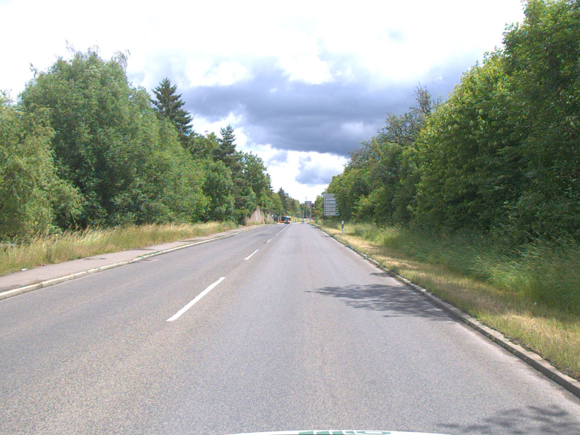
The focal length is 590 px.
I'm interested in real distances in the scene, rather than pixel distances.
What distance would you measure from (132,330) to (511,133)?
50.9 ft

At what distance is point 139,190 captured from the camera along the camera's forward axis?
37459 millimetres

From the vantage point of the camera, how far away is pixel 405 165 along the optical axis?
3773 cm

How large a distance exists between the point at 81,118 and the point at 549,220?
29.6 meters

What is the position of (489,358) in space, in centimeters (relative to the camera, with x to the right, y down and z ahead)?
(220, 148, 636)

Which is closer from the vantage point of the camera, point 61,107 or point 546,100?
point 546,100

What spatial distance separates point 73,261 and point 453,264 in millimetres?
13320

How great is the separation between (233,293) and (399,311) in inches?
143

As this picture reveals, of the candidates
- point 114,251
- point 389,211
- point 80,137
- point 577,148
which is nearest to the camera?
point 577,148

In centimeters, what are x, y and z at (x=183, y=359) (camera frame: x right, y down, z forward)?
(-114, 146, 636)

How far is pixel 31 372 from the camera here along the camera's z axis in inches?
239

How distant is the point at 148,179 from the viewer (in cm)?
3823

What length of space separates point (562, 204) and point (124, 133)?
30.0 meters

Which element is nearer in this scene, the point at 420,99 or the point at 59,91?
the point at 59,91

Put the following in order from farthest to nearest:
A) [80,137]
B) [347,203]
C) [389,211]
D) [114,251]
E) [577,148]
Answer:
[347,203], [389,211], [80,137], [114,251], [577,148]

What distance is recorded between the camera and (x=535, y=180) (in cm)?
1550

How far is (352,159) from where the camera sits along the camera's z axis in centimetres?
7525

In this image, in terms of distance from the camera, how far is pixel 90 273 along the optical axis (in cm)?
1728

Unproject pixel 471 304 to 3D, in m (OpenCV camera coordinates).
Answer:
(2.87, 1.32, 9.18)

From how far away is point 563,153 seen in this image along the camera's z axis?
14904mm

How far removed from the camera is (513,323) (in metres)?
7.48

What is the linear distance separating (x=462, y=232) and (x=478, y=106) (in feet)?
22.2

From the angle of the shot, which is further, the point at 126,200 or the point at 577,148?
the point at 126,200
